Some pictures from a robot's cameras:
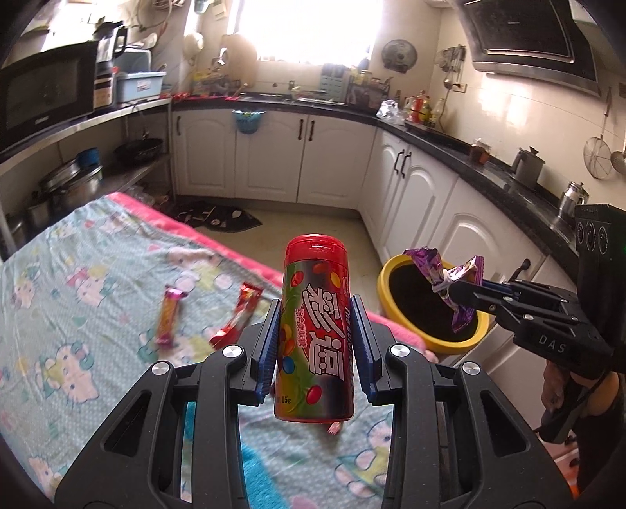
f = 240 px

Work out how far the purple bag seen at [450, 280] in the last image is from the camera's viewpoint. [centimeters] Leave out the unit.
16.5

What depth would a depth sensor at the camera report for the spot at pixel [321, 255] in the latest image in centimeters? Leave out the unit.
11.8

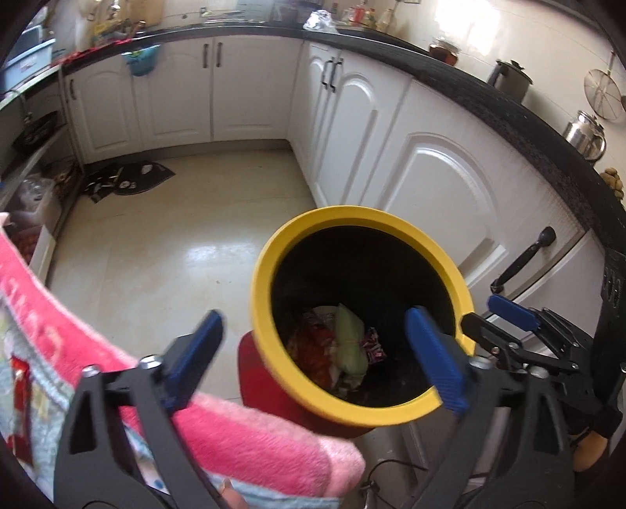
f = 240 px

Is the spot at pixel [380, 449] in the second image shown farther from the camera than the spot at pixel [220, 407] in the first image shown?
yes

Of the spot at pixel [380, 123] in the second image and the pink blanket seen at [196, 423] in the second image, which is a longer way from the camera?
spot at pixel [380, 123] in the second image

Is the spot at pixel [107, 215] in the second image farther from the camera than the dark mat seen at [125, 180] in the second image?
no

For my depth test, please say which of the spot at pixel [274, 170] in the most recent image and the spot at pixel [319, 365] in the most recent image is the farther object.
spot at pixel [274, 170] in the most recent image

